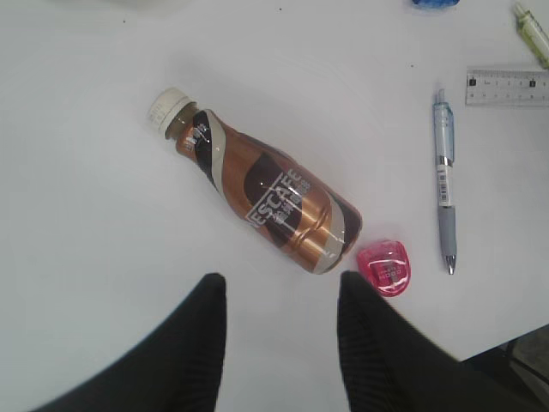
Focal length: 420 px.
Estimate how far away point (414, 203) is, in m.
0.347
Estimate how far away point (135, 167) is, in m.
0.323
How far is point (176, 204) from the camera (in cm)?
32.6
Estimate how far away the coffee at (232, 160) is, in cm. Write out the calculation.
Actual size ~ 16.5 cm
Edges: (156, 99), (347, 252)
Apparent size = sqrt((347 - 156)**2 + (252 - 99)**2) = 245 px
Depth = focal length * actual size / apparent size = 420 * 16.5 / 245 = 28.3 cm
